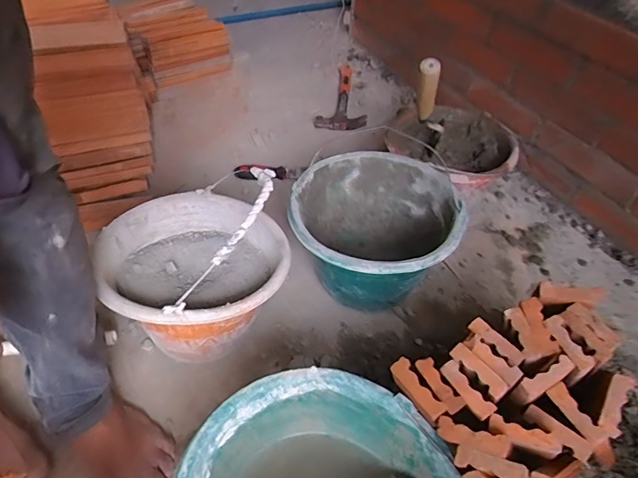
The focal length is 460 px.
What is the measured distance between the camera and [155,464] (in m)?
0.579

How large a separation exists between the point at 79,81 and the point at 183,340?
0.689 meters

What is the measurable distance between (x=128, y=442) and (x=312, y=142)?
75.8cm

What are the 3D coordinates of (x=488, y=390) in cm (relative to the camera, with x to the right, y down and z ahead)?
(17.0, 15.2, 46.1)

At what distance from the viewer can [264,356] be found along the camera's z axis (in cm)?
70.3

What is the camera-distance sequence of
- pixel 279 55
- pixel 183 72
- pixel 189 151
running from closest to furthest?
1. pixel 189 151
2. pixel 183 72
3. pixel 279 55

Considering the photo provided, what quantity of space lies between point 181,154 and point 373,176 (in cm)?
53.6

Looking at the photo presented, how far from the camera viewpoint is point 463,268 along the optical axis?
87.7cm

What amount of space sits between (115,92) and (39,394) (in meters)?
0.709

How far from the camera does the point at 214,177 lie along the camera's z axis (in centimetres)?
104.1

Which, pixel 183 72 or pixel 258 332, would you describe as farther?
pixel 183 72

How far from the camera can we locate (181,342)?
2.074 feet

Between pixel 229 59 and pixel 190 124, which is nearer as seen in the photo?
pixel 190 124

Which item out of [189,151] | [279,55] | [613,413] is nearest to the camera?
[613,413]

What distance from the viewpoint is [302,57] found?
150.1 centimetres

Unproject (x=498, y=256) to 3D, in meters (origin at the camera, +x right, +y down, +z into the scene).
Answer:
(0.353, 0.035, 0.904)

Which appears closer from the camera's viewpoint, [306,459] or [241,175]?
[306,459]

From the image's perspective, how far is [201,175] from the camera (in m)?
1.039

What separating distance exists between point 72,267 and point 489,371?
1.392 ft

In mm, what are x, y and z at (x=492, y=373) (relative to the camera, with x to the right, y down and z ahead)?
(175, 136, 464)

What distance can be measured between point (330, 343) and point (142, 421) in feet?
0.961

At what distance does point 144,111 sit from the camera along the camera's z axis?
3.319 ft

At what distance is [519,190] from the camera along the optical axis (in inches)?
41.59
